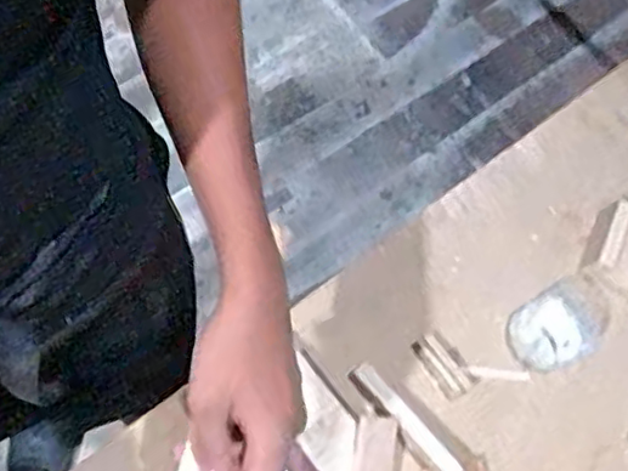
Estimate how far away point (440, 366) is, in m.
0.680
